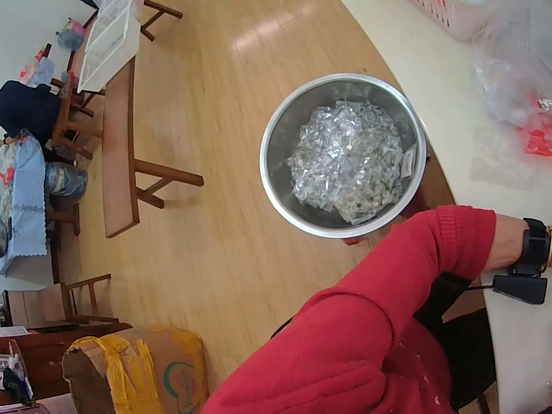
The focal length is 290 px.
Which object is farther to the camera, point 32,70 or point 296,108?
point 32,70

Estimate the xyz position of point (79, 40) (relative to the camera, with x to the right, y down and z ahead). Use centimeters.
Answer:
(-356.1, -305.8, 365.0)

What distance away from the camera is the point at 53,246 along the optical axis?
234.5cm

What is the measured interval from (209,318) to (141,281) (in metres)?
0.62

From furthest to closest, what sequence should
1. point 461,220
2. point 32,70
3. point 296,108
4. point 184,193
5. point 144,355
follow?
point 32,70 → point 184,193 → point 144,355 → point 296,108 → point 461,220

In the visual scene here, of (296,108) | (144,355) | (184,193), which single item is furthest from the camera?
(184,193)

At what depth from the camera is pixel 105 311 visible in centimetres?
184.1

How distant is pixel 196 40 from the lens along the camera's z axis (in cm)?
188.6

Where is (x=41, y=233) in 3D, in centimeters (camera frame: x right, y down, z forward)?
(-182.1, 18.7, 167.3)

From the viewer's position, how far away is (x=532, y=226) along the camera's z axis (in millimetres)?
208

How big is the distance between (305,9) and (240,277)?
156.0 cm

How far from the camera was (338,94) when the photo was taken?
0.69 m

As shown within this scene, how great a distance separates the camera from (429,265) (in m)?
0.24

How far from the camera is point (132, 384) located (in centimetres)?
91.0

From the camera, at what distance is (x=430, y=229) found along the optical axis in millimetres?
257

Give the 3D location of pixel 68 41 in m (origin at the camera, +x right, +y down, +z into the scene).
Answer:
(-3.501, -2.833, 3.291)

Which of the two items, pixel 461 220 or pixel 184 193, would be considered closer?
pixel 461 220

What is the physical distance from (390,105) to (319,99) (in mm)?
185

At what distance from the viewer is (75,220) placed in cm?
228.4

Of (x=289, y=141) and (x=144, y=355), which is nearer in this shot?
(x=289, y=141)

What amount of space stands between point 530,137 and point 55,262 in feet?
11.26

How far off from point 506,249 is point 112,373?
4.164 ft

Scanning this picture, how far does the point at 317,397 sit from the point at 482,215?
238mm
